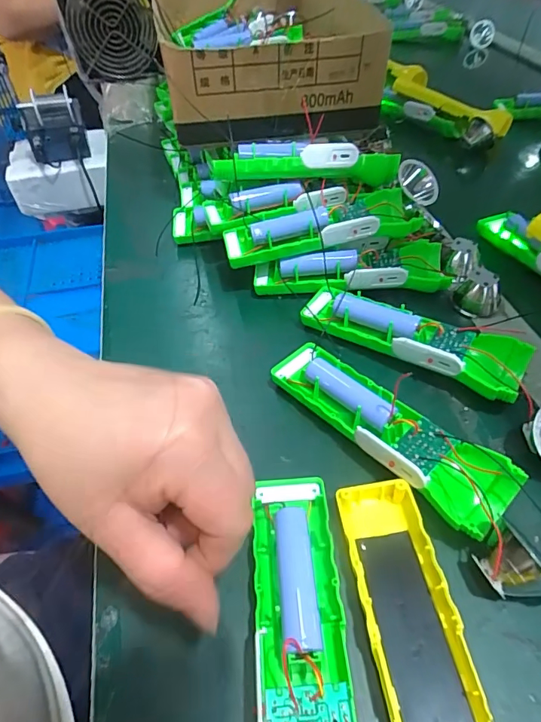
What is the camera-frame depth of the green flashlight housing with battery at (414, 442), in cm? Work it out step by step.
Edge pixels: (272, 368), (506, 510)
True span parallel to the image plane ≈ 17.6 cm
Span in pixels = √((506 − 272)² + (510 − 368)²) = 274 px
Focal length ≈ 440 px
Distance = focal length × true span ÷ span in pixels = 440 × 17.6 ÷ 274 = 28.3 cm
